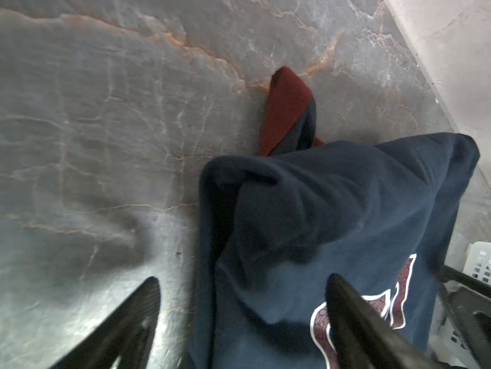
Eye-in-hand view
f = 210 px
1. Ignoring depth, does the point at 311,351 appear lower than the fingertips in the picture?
yes
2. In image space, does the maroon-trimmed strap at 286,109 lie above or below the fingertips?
above
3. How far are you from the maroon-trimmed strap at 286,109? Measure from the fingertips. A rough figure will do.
~0.09m
